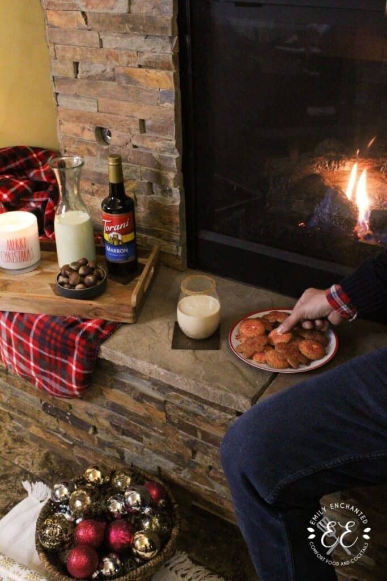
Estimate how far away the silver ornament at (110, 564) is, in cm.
122.4
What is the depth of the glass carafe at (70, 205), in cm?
151.2
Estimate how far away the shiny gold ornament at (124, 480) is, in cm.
139.2
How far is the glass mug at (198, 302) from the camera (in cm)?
136.8
